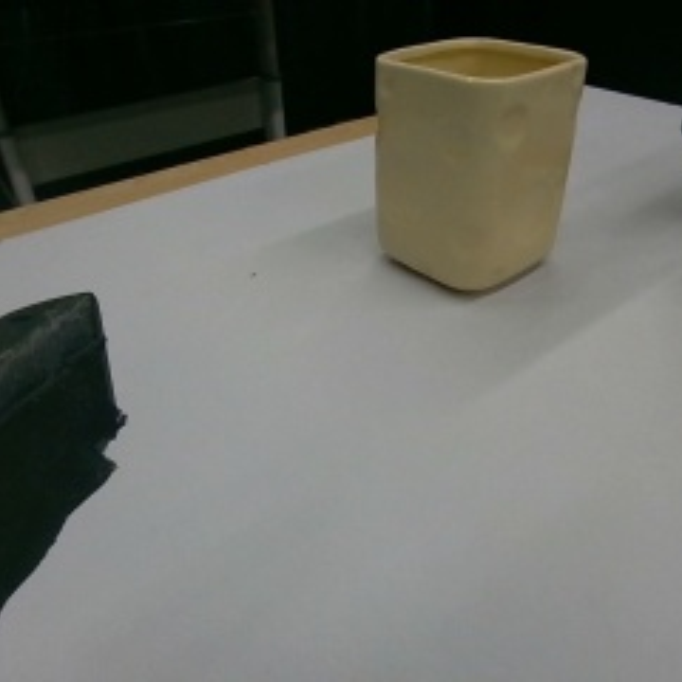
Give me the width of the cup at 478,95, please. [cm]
9.8 centimetres
